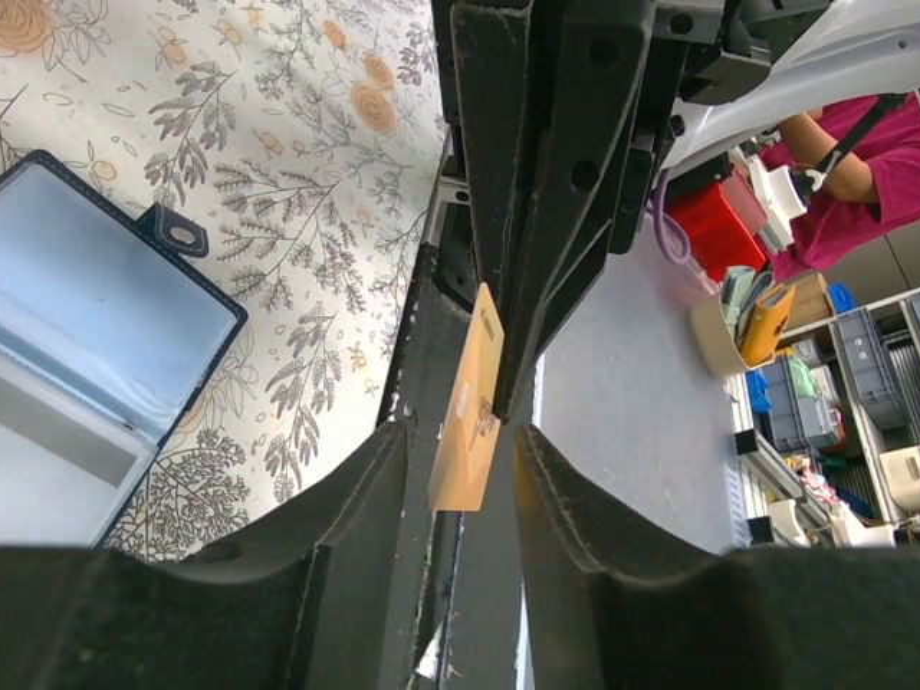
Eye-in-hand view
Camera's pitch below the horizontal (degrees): 36
